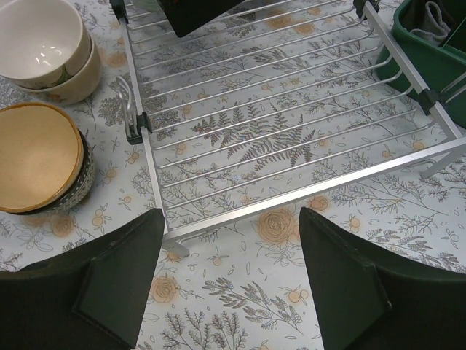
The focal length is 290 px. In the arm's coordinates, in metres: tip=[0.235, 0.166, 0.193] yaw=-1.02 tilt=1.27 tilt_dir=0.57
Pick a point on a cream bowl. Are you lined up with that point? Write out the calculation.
Cream bowl: at (46, 43)
Going straight down, the gripper lands at: (243, 258)
Offset right in the picture ≈ -0.258 m
Offset up in the picture ≈ 0.269 m
Picture right, in the arm's axes = (cos(yaw), sin(yaw)) = (cos(-1.02), sin(-1.02)) = (0.523, -0.852)
Picture up, in the arm's axes = (-sin(yaw), cos(yaw)) = (0.852, 0.523)
Move = offset right · picture right + offset up · picture up = -0.258 · (0.523, -0.852) + 0.269 · (0.852, 0.523) = (0.094, 0.361) m
New position = tip + move = (0.235, 0.166) + (0.094, 0.361) = (0.329, 0.527) m
Distance to move = √(0.094² + 0.361²) = 0.373 m
Lined up (within 0.02 m)? 0.373 ≥ 0.02, so no
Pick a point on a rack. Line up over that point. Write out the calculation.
Rack: at (264, 112)
Going straight down, the gripper lands at: (243, 258)
Offset right in the picture ≈ 0.030 m
Offset up in the picture ≈ 0.185 m
Picture right, in the arm's axes = (cos(yaw), sin(yaw)) = (cos(-1.02), sin(-1.02)) = (0.523, -0.852)
Picture up, in the arm's axes = (-sin(yaw), cos(yaw)) = (0.852, 0.523)
Move = offset right · picture right + offset up · picture up = 0.030 · (0.523, -0.852) + 0.185 · (0.852, 0.523) = (0.173, 0.071) m
New position = tip + move = (0.235, 0.166) + (0.173, 0.071) = (0.408, 0.237) m
Distance to move = √(0.173² + 0.071²) = 0.187 m
Lined up to begin with (within 0.02 m)? 0.187 ≥ 0.02, so no
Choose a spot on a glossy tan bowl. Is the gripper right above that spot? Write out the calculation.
Glossy tan bowl: at (81, 85)
Going straight down, the gripper lands at: (243, 258)
Offset right in the picture ≈ -0.201 m
Offset up in the picture ≈ 0.204 m
Picture right, in the arm's axes = (cos(yaw), sin(yaw)) = (cos(-1.02), sin(-1.02)) = (0.523, -0.852)
Picture up, in the arm's axes = (-sin(yaw), cos(yaw)) = (0.852, 0.523)
Move = offset right · picture right + offset up · picture up = -0.201 · (0.523, -0.852) + 0.204 · (0.852, 0.523) = (0.069, 0.278) m
New position = tip + move = (0.235, 0.166) + (0.069, 0.278) = (0.304, 0.444) m
Distance to move = √(0.069² + 0.278²) = 0.286 m
Lined up (within 0.02 m)? 0.286 ≥ 0.02, so no
